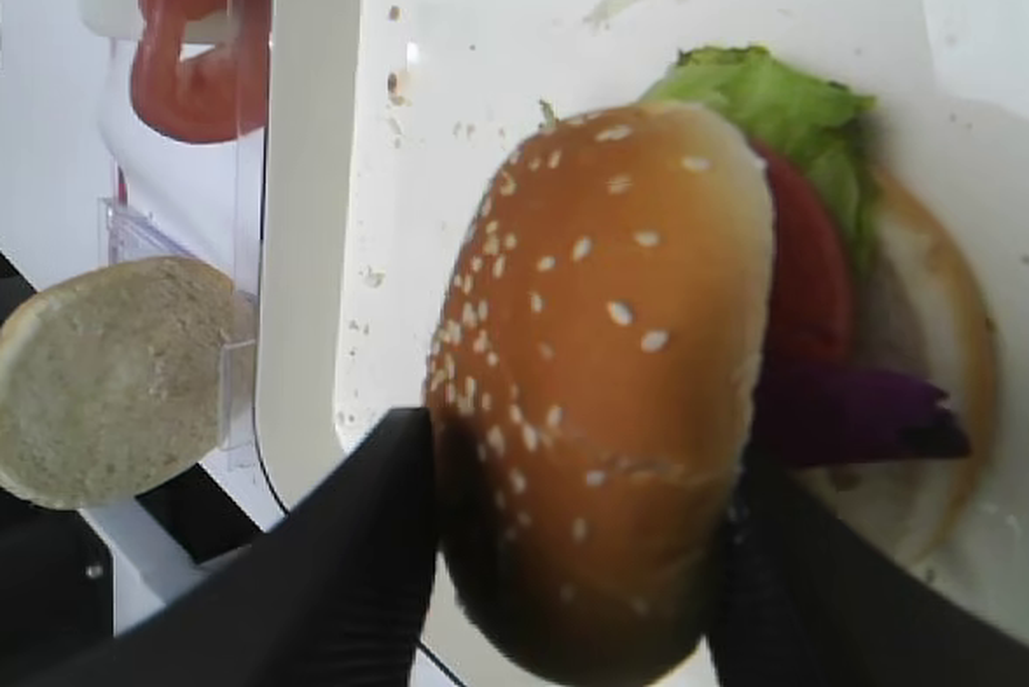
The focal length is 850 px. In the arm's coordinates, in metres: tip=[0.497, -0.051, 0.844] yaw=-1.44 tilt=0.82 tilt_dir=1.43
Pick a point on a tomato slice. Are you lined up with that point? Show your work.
Tomato slice: pixel (806, 278)
Going straight down, the gripper lands at: (562, 477)
Offset right in the image ≈ 0.013 m
Offset up in the image ≈ 0.024 m
Image right, in the arm's axes = (cos(yaw), sin(yaw)) = (cos(-1.44), sin(-1.44)) = (0.130, -0.991)
Image up, in the arm's axes = (-sin(yaw), cos(yaw)) = (0.991, 0.130)
Move = offset right × image right + offset up × image up = 0.013 × (0.130, -0.991) + 0.024 × (0.991, 0.130) = (0.025, -0.010) m
Target = tip + move = (0.497, -0.051) + (0.025, -0.010) = (0.522, -0.061) m
Length of the move = √(0.025² + (-0.010)²) = 0.027 m
Lined up (within 0.02 m)? 0.027 ≥ 0.02, so no
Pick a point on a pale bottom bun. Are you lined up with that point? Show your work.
Pale bottom bun: pixel (935, 355)
Going straight down, the gripper lands at: (562, 477)
Offset right in the image ≈ 0.028 m
Offset up in the image ≈ 0.012 m
Image right, in the arm's axes = (cos(yaw), sin(yaw)) = (cos(-1.44), sin(-1.44)) = (0.130, -0.991)
Image up, in the arm's axes = (-sin(yaw), cos(yaw)) = (0.991, 0.130)
Move = offset right × image right + offset up × image up = 0.028 × (0.130, -0.991) + 0.012 × (0.991, 0.130) = (0.016, -0.026) m
Target = tip + move = (0.497, -0.051) + (0.016, -0.026) = (0.513, -0.077) m
Length of the move = √(0.016² + (-0.026)²) = 0.031 m
Lined up (within 0.02 m)? 0.031 ≥ 0.02, so no
